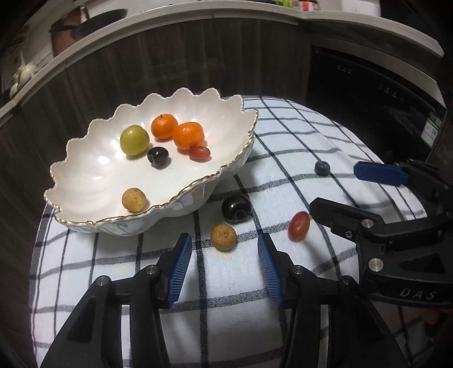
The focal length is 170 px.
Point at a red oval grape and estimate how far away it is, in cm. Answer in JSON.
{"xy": [199, 153], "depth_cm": 21.4}
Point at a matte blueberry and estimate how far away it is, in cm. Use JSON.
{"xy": [322, 168], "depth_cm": 19.0}
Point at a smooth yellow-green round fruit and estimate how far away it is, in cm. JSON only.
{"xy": [134, 140], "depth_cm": 22.1}
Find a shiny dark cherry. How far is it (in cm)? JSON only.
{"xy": [158, 156], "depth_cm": 20.8}
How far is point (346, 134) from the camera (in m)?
0.252
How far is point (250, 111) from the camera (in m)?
0.187
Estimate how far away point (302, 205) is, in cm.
17.2
